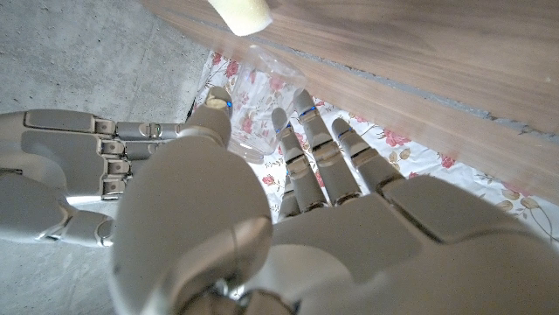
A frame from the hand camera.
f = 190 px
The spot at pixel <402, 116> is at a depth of 31.0 cm.
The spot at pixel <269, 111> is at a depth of 13.8 cm.
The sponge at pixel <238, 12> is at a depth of 19.1 cm.
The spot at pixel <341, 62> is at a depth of 23.9 cm.
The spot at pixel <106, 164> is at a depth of 20.1 cm.
